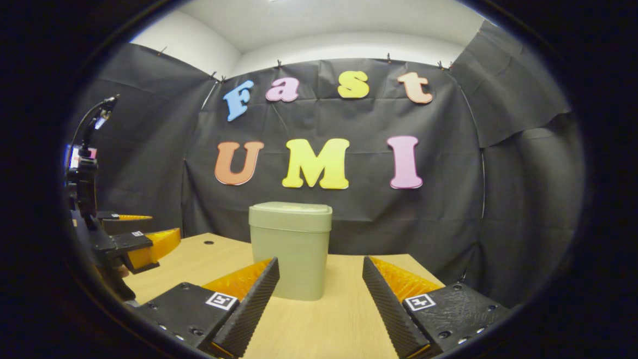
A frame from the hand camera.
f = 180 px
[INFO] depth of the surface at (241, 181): 93.2 cm
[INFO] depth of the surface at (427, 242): 70.5 cm
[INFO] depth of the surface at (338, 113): 93.8 cm
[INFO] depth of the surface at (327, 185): 89.7 cm
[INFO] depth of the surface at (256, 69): 111.5 cm
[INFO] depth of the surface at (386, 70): 87.3 cm
